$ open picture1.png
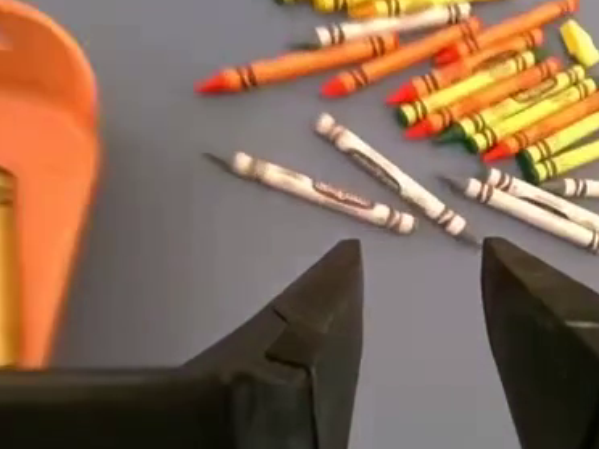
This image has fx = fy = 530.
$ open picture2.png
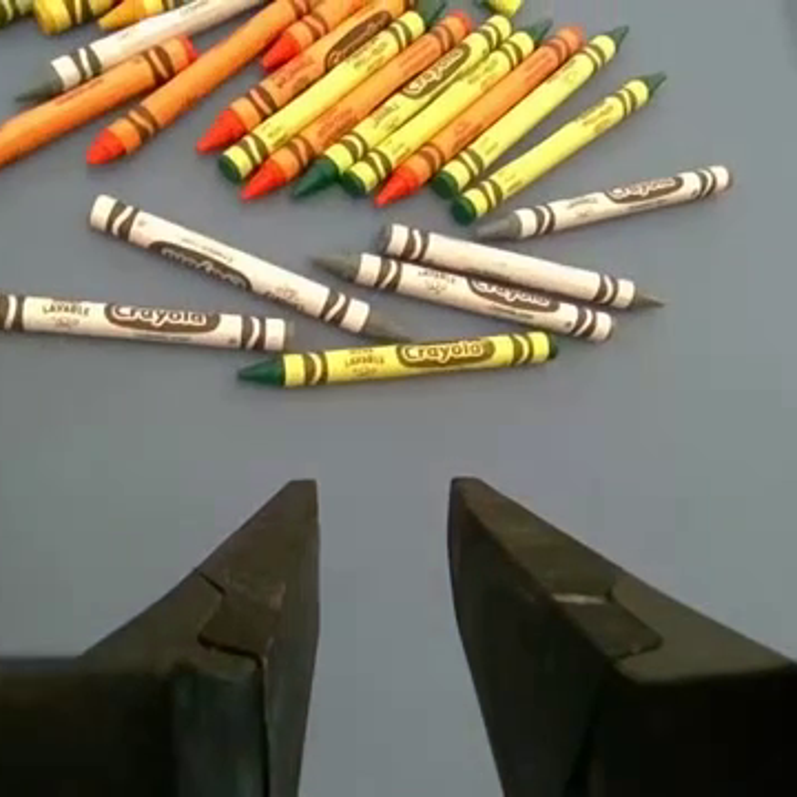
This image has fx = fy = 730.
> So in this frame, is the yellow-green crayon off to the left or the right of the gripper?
right
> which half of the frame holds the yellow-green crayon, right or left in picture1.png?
right
